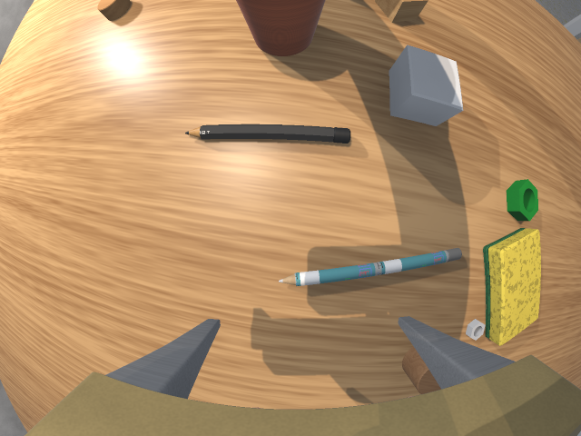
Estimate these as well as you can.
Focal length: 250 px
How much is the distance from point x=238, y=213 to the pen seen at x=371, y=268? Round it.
10 centimeters
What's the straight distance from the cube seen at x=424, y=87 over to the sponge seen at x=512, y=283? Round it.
17 centimeters
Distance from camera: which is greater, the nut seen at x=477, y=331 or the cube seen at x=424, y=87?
The nut
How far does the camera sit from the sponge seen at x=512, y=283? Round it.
14 centimeters
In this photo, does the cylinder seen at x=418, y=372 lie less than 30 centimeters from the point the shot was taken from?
Yep
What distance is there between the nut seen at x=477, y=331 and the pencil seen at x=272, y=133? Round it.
24 centimeters
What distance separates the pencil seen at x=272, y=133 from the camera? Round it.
16 centimeters
